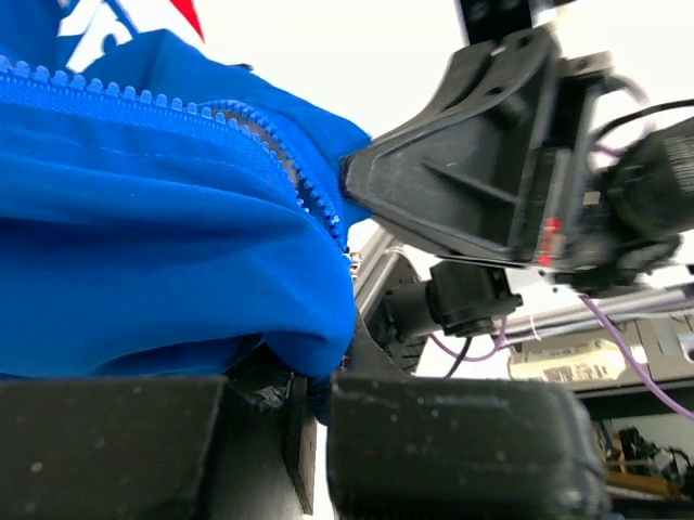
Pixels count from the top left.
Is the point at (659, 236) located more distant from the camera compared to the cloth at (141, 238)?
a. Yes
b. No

a.

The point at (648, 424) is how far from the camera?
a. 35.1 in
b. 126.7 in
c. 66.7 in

b.

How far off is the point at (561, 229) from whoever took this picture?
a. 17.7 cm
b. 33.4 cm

a.

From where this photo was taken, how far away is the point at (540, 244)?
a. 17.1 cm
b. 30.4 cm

a.

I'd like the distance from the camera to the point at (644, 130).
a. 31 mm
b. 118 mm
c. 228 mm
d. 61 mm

c.

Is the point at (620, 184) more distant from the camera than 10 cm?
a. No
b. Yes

b.

